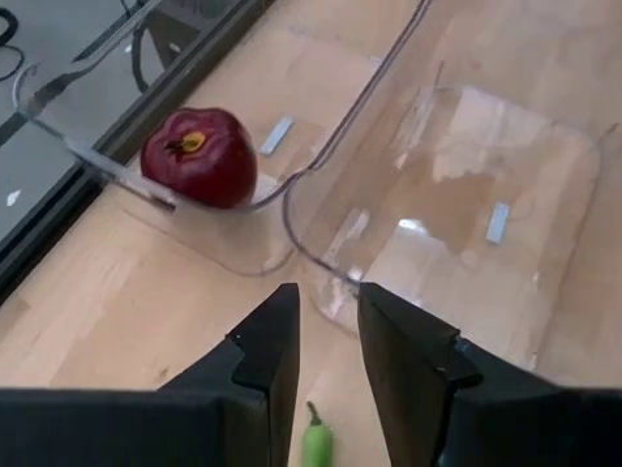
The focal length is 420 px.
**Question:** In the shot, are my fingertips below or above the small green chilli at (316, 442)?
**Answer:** Above

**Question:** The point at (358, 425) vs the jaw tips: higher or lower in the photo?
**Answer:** Lower

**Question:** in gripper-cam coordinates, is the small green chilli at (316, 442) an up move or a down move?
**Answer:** Down

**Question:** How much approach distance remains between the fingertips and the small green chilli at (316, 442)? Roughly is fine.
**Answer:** Approx. 9 cm

